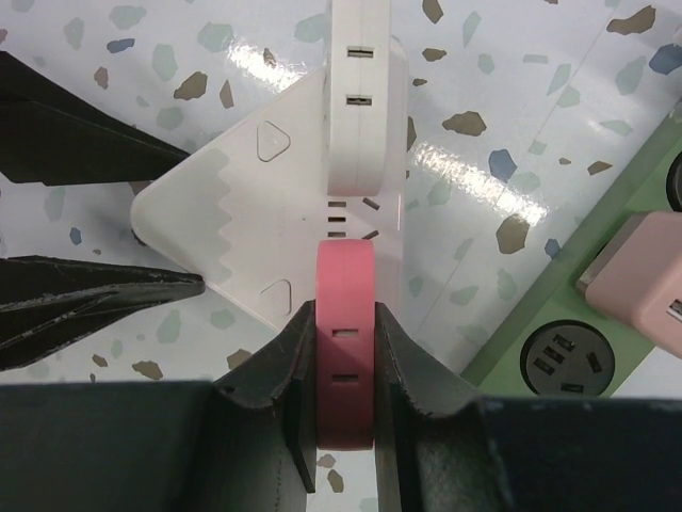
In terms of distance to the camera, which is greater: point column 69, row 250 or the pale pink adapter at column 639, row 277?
Farther: point column 69, row 250

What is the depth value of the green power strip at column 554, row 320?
The depth is 17.4 centimetres.

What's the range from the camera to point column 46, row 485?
3.0 centimetres.

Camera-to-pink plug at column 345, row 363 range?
The camera is 11.3 centimetres from the pink plug at column 345, row 363.

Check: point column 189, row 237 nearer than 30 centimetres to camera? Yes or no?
Yes.

